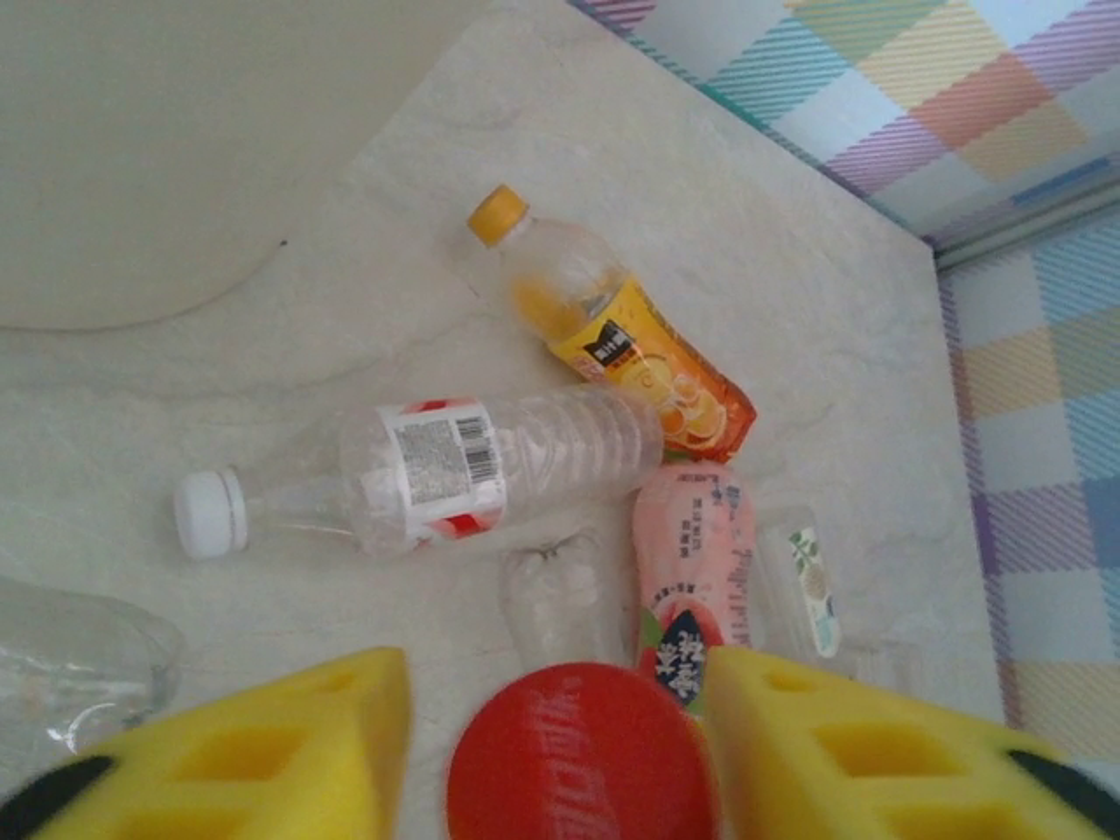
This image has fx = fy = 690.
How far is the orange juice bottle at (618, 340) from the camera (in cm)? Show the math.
Physical span: about 20.1 cm
Opposite edges: (487, 197), (727, 459)
Span in pixels = sqrt((727 - 487)^2 + (459 - 197)^2) = 355 px
Depth = focal length * physical span / span in pixels = 690 * 20.1 / 355 = 39.1 cm
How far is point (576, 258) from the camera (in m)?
0.369
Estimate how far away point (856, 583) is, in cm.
54.4
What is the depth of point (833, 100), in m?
0.617
